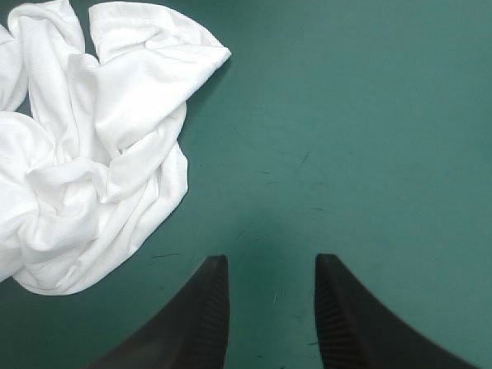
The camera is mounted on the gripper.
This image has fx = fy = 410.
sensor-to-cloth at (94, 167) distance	303 mm
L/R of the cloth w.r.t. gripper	left
